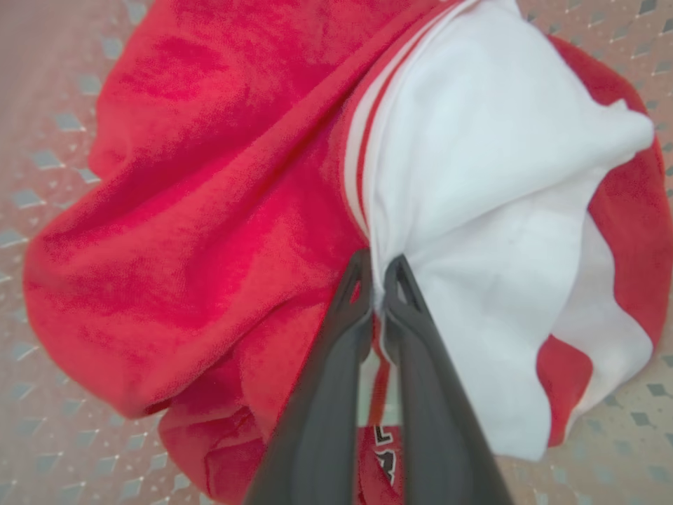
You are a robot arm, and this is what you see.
Q1. Is the point at (649, 33) less than 0.06 m out from the lens?
A. No
B. Yes
A1. A.

Q2. Distance from the point at (657, 29) to the point at (649, 33)?
A2. 0.003 m

Q3. In this picture, how far from the camera is the point at (657, 29)?
A. 0.120 m
B. 0.255 m
A3. A.

Q4. Quick one: depth of the point at (613, 44)?
A. 0.709 m
B. 0.236 m
C. 0.409 m
D. 0.136 m
A4. D.

Q5. Quick check: how far is the point at (613, 44) from the point at (589, 41)?
A5. 0.010 m

